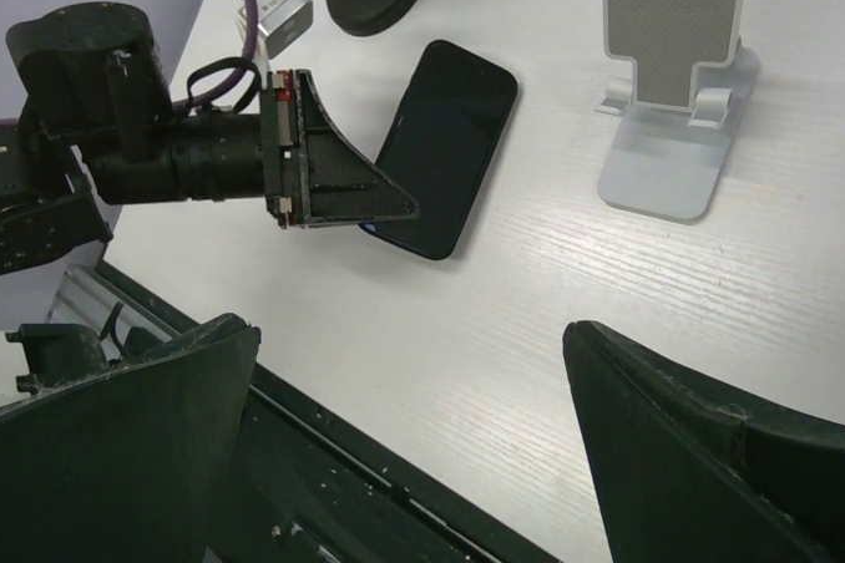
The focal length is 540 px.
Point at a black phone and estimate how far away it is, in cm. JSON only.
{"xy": [455, 105], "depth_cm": 41.5}
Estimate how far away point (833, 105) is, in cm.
29.4
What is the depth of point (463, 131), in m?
0.408
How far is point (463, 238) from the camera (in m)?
0.402
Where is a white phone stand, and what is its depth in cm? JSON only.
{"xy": [672, 5], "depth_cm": 25.6}
